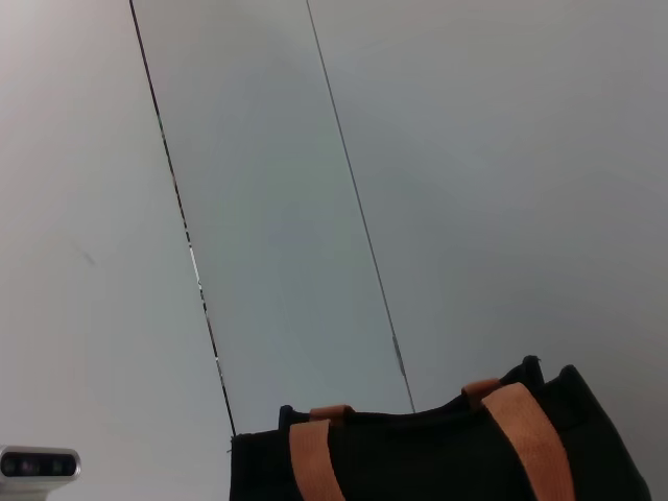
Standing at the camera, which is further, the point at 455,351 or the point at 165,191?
the point at 165,191

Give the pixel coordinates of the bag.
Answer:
(438, 454)

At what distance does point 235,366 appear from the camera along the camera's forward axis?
0.989m

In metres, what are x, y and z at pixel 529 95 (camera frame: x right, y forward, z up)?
(0.176, 0.594, 0.146)

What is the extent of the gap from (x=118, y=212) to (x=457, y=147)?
0.567 m

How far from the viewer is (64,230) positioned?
0.923m

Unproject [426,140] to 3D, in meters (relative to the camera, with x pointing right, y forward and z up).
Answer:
(0.092, 0.683, 0.121)

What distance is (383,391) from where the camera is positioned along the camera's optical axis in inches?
30.20

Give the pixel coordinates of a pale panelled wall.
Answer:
[314,209]

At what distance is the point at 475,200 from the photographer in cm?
64.7

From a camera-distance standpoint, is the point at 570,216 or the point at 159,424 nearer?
the point at 570,216

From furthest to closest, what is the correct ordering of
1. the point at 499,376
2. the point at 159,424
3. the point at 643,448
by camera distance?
the point at 159,424 > the point at 499,376 > the point at 643,448

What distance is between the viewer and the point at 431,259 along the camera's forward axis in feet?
2.278

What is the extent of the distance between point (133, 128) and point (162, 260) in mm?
219

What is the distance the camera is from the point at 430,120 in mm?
676

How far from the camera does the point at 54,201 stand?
36.33 inches

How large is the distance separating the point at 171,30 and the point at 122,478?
0.682 m

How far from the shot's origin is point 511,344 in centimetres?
63.4

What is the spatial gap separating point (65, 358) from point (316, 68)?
525 mm
